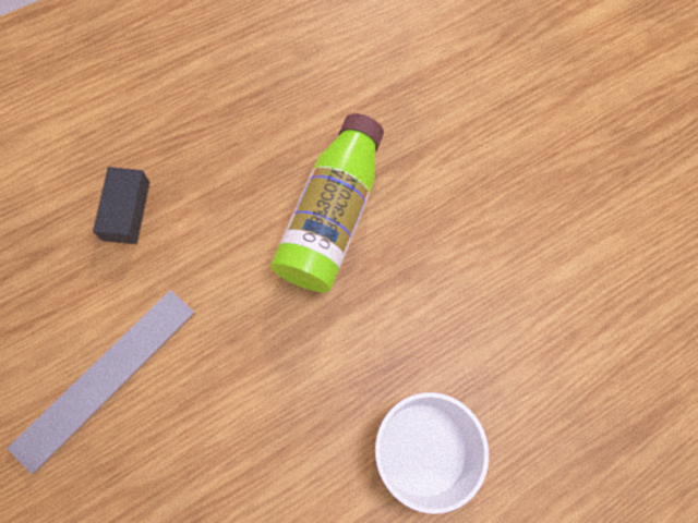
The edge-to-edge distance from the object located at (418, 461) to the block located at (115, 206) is 20.1 centimetres.
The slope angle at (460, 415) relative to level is 82°.
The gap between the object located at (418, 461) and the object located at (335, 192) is 8.3 centimetres.
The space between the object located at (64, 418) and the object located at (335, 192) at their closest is 5.8 centimetres.
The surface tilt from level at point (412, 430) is 0°.
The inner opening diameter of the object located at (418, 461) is 6.2 centimetres.
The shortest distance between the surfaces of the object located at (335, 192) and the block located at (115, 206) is 9.5 centimetres.
